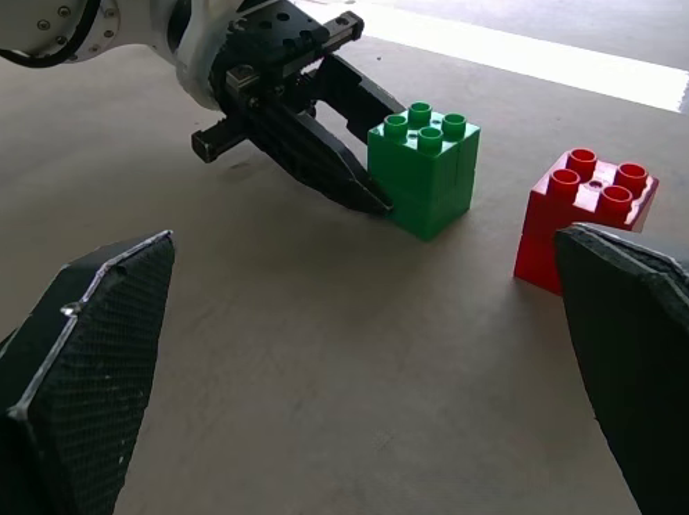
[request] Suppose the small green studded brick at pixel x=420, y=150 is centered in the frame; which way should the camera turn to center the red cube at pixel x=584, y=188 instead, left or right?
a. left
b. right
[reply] b
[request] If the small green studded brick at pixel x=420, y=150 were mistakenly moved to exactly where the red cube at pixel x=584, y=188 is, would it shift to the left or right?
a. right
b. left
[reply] a
